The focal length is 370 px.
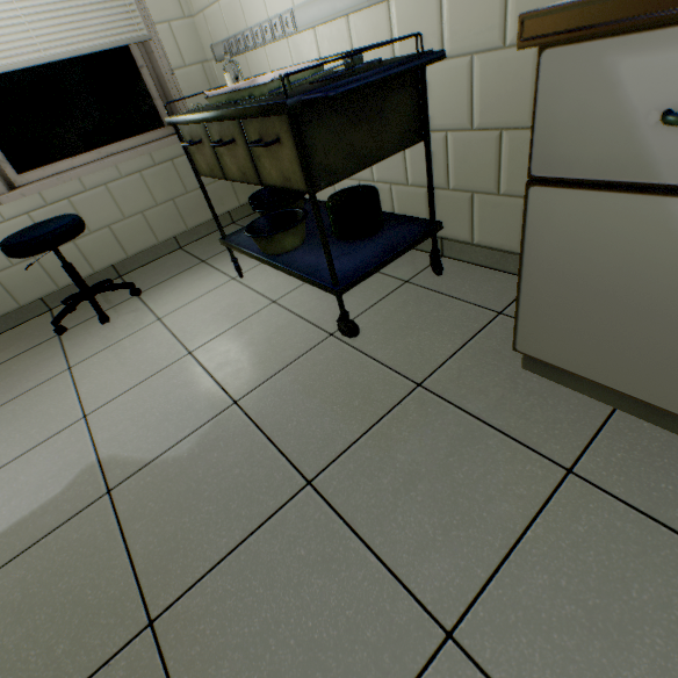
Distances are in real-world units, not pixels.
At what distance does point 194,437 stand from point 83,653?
619mm

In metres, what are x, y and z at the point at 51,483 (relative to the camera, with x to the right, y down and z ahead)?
(-1.04, 0.52, 1.34)

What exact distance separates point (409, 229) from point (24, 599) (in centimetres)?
183

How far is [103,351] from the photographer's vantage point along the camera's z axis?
2.00 metres

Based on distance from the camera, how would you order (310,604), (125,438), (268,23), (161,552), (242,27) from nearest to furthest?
(310,604) < (161,552) < (125,438) < (268,23) < (242,27)

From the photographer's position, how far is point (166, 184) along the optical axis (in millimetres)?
2796

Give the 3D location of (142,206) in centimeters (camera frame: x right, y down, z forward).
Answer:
(-146, -99, 275)

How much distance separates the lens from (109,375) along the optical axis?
70.9 inches

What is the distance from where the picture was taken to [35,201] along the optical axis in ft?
7.75

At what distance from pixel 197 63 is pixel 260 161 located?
6.43 ft

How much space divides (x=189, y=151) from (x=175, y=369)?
1088 mm

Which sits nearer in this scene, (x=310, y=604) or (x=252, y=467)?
(x=310, y=604)

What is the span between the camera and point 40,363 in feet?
6.71

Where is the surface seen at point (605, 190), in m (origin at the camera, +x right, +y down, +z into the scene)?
(0.55, -0.31, 0.77)

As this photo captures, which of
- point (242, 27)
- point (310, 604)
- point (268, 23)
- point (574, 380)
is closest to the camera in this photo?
point (310, 604)

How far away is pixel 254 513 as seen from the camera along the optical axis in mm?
1074

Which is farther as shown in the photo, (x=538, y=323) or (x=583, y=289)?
(x=538, y=323)

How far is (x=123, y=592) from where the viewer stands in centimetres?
98

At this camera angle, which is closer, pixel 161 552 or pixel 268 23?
pixel 161 552

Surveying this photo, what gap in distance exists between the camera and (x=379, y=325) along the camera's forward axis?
5.35ft

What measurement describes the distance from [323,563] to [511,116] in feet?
5.22

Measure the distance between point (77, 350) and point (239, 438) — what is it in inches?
54.6

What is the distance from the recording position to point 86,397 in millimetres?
1702
